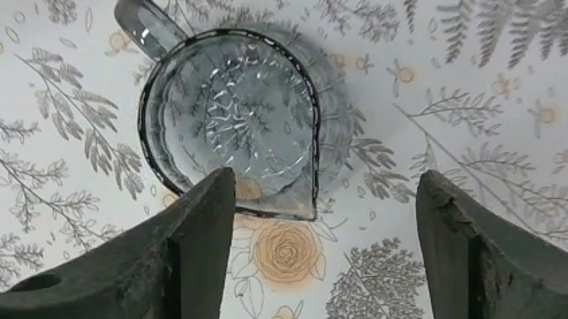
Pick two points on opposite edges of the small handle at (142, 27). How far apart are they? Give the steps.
Real size ≈ 1.8 cm
Opposite edges: (131, 38), (162, 10)
Size in the image = sqrt((162 - 131)^2 + (38 - 10)^2) = 42 px
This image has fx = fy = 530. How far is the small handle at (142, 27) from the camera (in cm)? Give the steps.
Distance = focal length * real size / size in the image = 530 * 1.8 / 42 = 22.7 cm
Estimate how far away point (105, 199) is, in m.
0.313
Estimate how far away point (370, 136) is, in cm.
31.4
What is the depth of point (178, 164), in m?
0.314
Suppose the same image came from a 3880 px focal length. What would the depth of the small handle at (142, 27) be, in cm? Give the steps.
Distance = focal length * real size / size in the image = 3880 * 1.8 / 42 = 166.3 cm
